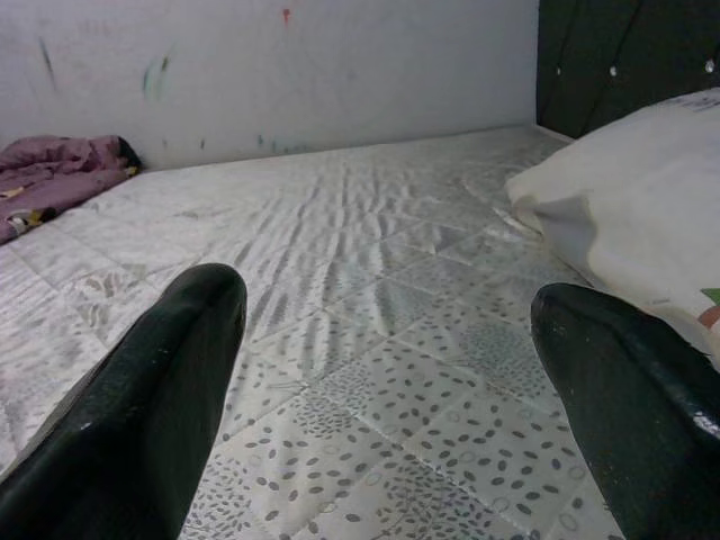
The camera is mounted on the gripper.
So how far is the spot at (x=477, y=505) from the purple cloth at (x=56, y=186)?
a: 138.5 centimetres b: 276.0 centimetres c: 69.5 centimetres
a: 138.5 centimetres
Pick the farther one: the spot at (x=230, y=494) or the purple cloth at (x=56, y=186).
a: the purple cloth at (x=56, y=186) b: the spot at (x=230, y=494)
a: the purple cloth at (x=56, y=186)
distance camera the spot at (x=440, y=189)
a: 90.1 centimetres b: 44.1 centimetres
a: 90.1 centimetres
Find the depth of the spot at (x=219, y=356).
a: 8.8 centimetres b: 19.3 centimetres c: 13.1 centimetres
a: 8.8 centimetres
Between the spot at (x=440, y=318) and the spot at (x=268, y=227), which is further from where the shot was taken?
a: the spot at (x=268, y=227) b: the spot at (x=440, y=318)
a: the spot at (x=268, y=227)
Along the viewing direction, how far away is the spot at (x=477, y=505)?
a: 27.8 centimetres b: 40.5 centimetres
a: 27.8 centimetres
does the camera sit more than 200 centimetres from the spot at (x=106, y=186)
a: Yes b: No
b: No
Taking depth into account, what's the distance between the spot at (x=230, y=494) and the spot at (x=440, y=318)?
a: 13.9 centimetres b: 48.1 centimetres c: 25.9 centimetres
c: 25.9 centimetres
